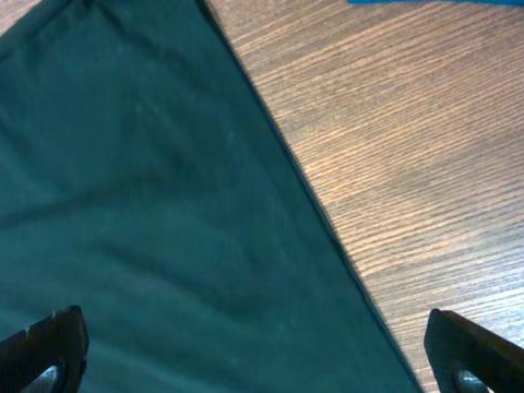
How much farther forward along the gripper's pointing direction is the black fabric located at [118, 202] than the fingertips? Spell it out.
Fifteen centimetres
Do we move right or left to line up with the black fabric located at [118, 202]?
Left
